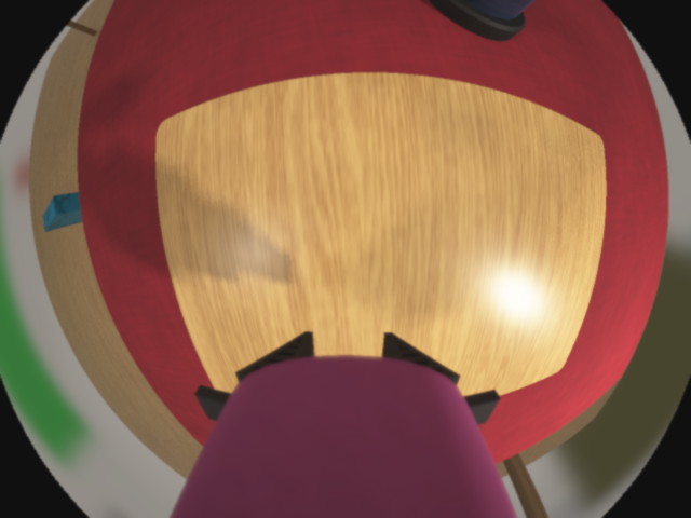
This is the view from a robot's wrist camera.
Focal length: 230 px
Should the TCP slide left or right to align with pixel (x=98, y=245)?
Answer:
Left.
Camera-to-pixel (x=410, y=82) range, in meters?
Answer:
0.110 m.
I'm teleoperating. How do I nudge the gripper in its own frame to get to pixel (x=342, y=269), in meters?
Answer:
Left 0.004 m, up 0.027 m, forward 0.044 m.
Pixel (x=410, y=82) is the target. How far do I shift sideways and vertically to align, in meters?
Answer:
Right 0.039 m, up 0.151 m.
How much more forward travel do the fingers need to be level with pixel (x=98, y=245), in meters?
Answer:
0.045 m.
